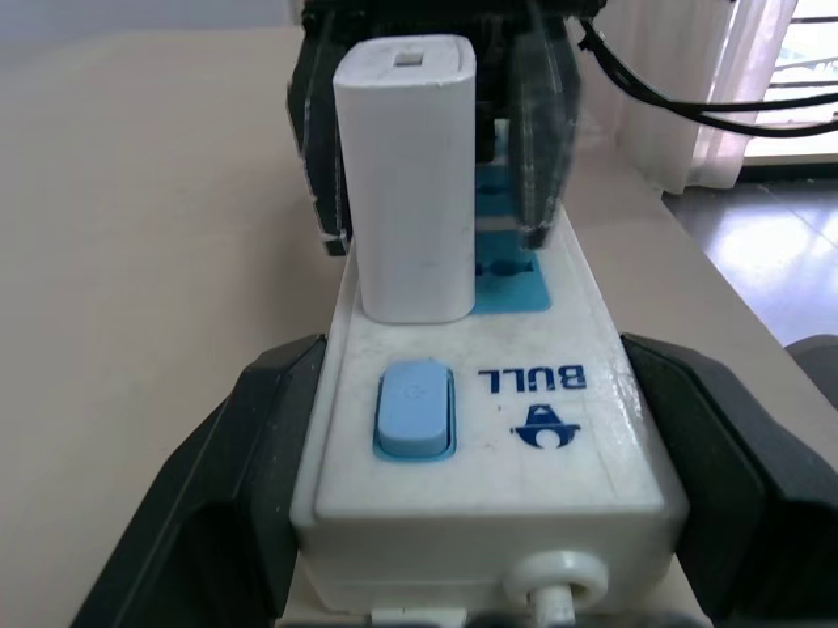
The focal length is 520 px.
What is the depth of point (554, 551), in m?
0.073
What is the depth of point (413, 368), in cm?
8.8
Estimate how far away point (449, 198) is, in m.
0.088
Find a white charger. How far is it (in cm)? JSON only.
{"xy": [402, 183], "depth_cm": 8.6}
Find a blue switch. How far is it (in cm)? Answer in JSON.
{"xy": [413, 410], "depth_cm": 8.0}
